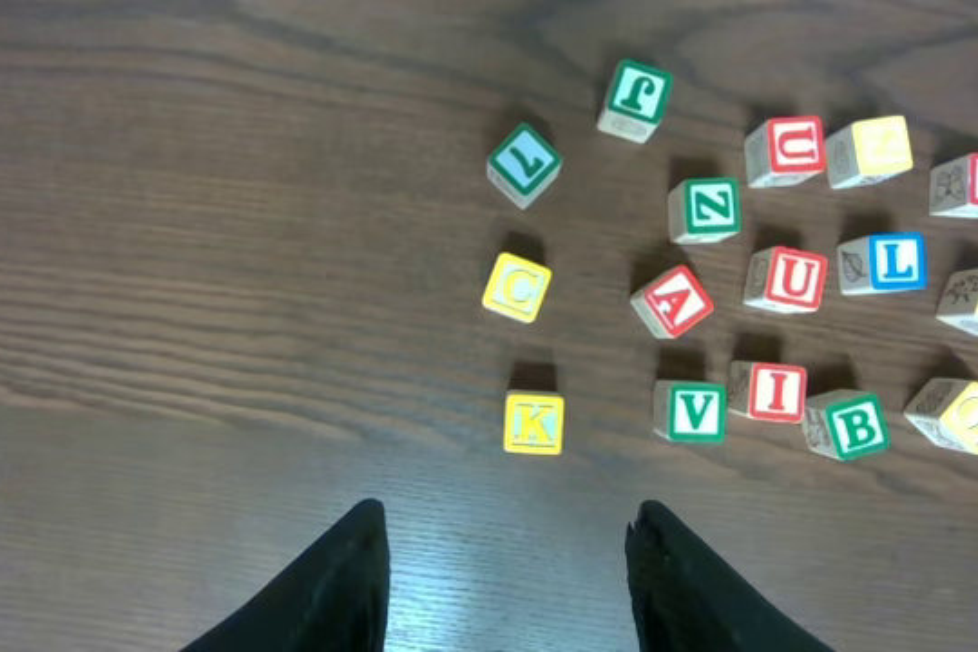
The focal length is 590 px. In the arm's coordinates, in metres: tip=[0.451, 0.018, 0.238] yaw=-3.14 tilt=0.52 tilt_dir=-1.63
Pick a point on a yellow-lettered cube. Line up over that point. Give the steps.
Yellow-lettered cube: pixel (518, 283)
Spot straight below the gripper: (487, 413)
Offset right in the picture ≈ 0.015 m
Offset up in the picture ≈ 0.070 m
Picture right, in the arm's axes = (cos(yaw), sin(yaw)) = (cos(-3.14), sin(-3.14)) = (-1.000, -0.002)
Picture up, in the arm's axes = (-sin(yaw), cos(yaw)) = (0.002, -1.000)
Move = offset right · picture right + offset up · picture up = 0.015 · (-1.000, -0.002) + 0.070 · (0.002, -1.000) = (-0.015, -0.070) m
New position = tip + move = (0.451, 0.018) + (-0.015, -0.070) = (0.436, -0.052) m
Length of the move = √((-0.015)² + (-0.070)²) = 0.072 m
Lined up before the move (within 0.02 m)? 0.072 ≥ 0.02, so no
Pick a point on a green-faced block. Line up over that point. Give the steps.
Green-faced block: pixel (690, 413)
Spot straight below the gripper: (487, 413)
Offset right in the picture ≈ 0.106 m
Offset up in the picture ≈ 0.003 m
Picture right, in the arm's axes = (cos(yaw), sin(yaw)) = (cos(-3.14), sin(-3.14)) = (-1.000, -0.002)
Picture up, in the arm's axes = (-sin(yaw), cos(yaw)) = (0.002, -1.000)
Move = offset right · picture right + offset up · picture up = 0.106 · (-1.000, -0.002) + 0.003 · (0.002, -1.000) = (-0.106, -0.003) m
New position = tip + move = (0.451, 0.018) + (-0.106, -0.003) = (0.345, 0.015) m
Length of the move = √((-0.106)² + (-0.003)²) = 0.106 m
Lined up before the move (within 0.02 m)? 0.106 ≥ 0.02, so no
